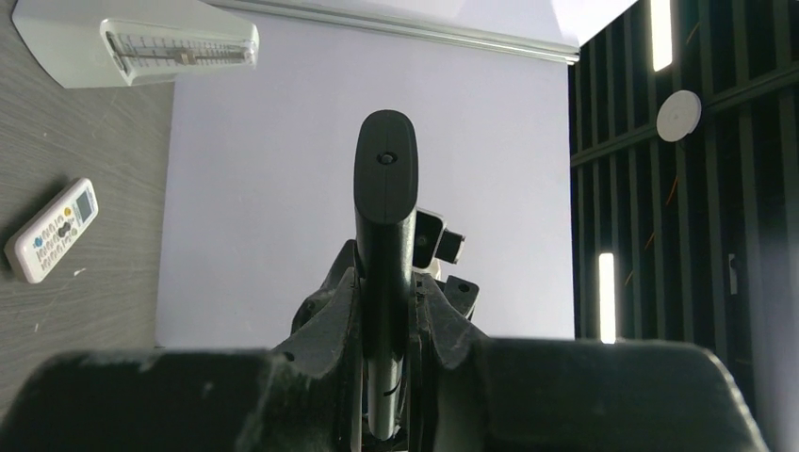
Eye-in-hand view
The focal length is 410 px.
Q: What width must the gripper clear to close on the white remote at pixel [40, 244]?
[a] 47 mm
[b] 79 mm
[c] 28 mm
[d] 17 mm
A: a
